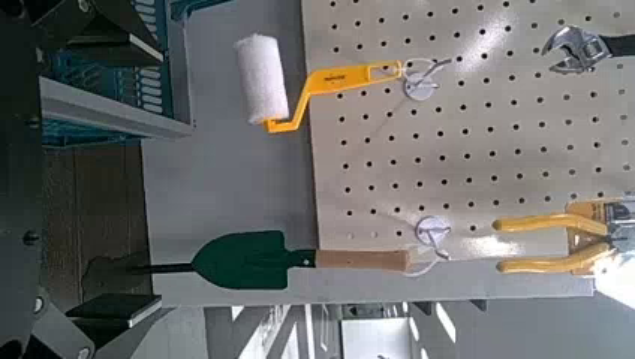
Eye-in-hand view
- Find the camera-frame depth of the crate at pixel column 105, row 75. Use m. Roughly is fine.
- Estimated at 0.34 m.
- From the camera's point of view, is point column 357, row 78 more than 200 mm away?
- Yes.
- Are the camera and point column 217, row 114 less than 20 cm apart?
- No.
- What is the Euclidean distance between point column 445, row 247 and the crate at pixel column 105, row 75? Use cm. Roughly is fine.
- About 42 cm, straight-line.
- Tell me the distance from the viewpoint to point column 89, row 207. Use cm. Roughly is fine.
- Estimated at 38 cm.
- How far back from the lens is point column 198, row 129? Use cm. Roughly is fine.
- It's about 46 cm away.
